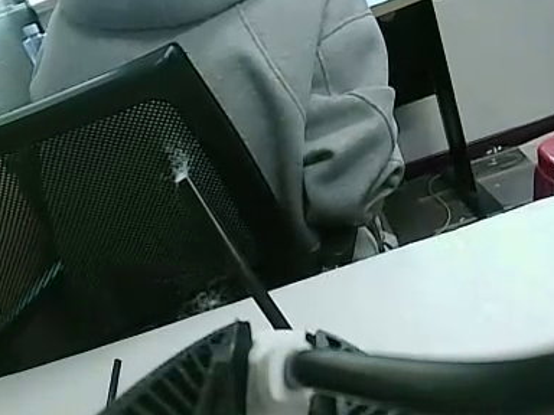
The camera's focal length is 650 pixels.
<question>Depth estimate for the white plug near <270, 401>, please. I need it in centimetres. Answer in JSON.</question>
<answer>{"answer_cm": 11.6}</answer>
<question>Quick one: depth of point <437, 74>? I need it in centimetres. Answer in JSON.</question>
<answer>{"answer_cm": 119.0}</answer>
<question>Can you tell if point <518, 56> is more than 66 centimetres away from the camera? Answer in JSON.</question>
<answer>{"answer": true}</answer>
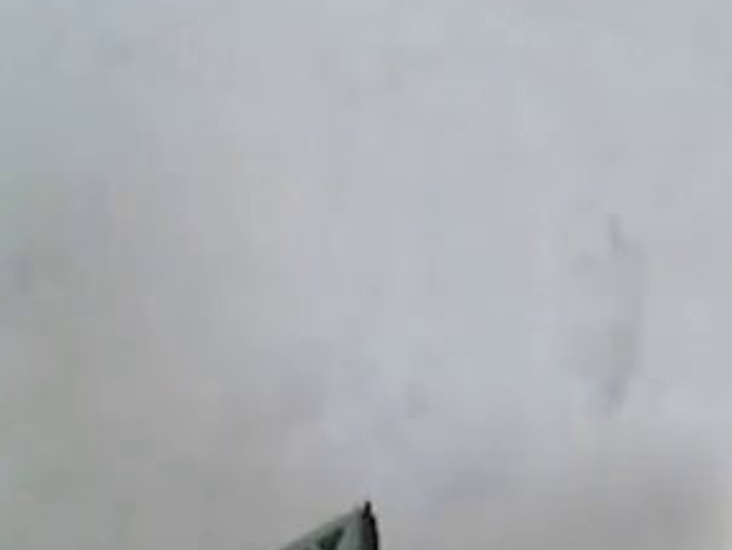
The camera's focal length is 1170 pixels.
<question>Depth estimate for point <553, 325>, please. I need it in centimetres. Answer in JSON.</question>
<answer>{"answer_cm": 14.6}</answer>
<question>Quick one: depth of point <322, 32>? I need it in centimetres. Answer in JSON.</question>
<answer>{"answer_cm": 16.3}</answer>
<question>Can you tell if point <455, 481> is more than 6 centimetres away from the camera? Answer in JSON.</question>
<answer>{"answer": true}</answer>
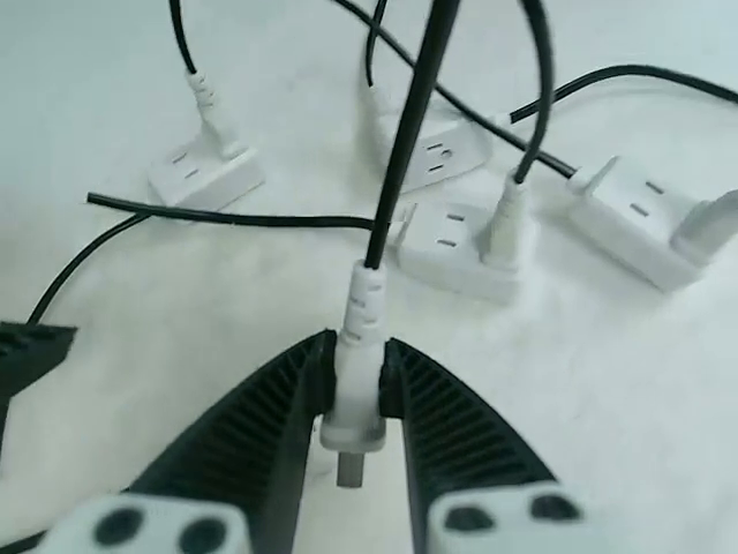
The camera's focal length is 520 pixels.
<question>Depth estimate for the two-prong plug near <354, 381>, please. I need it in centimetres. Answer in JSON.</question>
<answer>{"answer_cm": 12.5}</answer>
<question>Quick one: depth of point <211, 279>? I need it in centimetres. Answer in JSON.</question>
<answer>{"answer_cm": 22.6}</answer>
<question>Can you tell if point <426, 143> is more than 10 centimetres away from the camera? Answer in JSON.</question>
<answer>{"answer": true}</answer>
